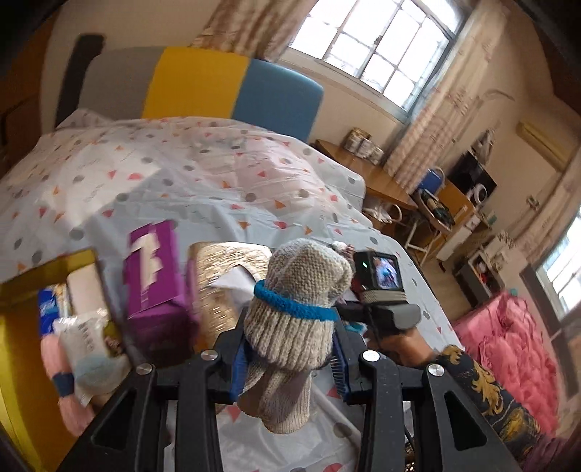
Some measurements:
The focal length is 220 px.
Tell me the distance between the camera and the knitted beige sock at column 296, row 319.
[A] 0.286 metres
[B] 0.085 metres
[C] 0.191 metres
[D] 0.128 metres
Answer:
[B]
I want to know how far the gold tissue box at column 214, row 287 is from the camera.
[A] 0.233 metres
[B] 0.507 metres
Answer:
[A]
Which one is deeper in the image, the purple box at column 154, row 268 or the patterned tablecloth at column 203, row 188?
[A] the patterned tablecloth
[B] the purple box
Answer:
[A]
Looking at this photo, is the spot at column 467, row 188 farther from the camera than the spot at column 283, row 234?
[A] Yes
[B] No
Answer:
[A]
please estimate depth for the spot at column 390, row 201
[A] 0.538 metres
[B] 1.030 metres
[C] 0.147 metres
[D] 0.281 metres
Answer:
[B]
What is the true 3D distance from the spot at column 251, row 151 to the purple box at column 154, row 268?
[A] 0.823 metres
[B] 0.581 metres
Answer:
[B]
